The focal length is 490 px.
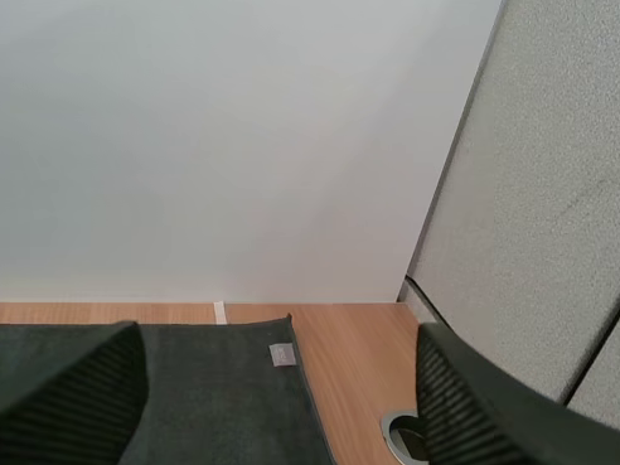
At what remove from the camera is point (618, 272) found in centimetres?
40.5

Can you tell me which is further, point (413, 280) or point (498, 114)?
point (413, 280)

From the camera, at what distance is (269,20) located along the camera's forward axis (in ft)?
1.513

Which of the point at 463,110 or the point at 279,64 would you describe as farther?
the point at 463,110

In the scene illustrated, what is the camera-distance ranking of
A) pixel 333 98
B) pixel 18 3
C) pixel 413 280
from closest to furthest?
pixel 18 3, pixel 333 98, pixel 413 280

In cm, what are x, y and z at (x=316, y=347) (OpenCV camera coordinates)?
(0.9, 13.7, 59.2)

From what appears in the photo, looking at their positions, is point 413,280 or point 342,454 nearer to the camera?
point 342,454

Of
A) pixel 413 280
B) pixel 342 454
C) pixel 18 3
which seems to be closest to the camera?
pixel 18 3

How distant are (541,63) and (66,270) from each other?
0.545m

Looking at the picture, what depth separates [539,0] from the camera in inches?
18.57

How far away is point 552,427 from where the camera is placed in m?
0.066

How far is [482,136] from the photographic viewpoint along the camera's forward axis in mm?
557

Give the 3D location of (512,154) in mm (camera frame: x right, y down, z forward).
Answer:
(219, -85, 514)

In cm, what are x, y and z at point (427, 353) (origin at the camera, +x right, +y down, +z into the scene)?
(2.5, 2.6, 10.4)

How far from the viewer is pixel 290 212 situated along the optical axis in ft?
1.904

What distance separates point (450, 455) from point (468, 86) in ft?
1.772

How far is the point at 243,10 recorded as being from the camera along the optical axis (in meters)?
0.450

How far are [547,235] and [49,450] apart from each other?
1.581 feet

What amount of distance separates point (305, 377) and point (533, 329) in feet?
0.811

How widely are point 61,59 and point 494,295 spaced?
0.497 meters

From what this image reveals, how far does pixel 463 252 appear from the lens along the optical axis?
59.6cm

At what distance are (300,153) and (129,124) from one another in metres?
0.178

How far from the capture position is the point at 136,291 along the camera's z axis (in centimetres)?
58.1
